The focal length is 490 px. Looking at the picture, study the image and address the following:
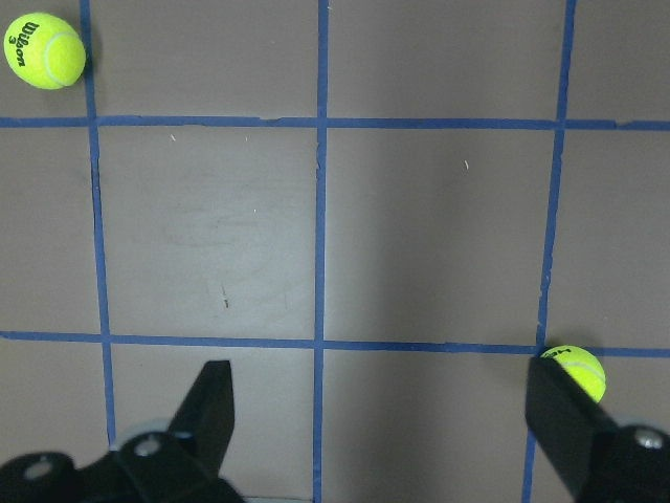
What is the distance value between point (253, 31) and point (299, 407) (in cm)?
39.7

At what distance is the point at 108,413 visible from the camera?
0.556m

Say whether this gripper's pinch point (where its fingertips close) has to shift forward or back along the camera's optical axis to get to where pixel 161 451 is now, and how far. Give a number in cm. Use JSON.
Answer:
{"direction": "back", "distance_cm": 6.1}

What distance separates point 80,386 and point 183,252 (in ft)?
0.659

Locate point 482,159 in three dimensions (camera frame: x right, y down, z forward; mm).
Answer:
(140, -91, 494)

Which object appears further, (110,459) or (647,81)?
(647,81)

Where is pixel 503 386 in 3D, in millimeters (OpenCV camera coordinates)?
(173, 148, 533)

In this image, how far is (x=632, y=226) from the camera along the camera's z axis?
1.641ft

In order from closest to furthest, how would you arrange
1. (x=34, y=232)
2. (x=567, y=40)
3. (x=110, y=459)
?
(x=110, y=459) → (x=567, y=40) → (x=34, y=232)

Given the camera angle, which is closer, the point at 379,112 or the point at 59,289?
the point at 379,112

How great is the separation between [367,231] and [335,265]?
0.050 m

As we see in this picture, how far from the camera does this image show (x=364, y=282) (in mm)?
520

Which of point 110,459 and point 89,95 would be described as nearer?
point 110,459

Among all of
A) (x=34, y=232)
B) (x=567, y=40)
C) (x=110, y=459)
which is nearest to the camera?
(x=110, y=459)

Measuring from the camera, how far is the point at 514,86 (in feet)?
1.580

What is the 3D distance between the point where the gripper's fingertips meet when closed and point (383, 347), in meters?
0.379

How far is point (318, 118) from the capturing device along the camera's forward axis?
493mm

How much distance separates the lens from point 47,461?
94 millimetres

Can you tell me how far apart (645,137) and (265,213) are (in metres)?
0.389

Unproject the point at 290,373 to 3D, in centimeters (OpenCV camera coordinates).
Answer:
(-5.9, 13.6, 54.0)

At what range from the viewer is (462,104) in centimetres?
48.6

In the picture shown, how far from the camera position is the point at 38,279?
0.533m

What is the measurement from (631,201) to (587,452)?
465mm

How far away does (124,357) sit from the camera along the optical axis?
544 mm

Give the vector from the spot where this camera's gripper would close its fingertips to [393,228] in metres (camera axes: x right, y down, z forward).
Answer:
(0.040, -0.060, 0.350)

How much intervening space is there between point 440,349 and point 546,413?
407 mm

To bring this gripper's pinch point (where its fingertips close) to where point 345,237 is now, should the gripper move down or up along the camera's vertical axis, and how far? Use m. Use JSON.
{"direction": "up", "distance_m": 0.052}
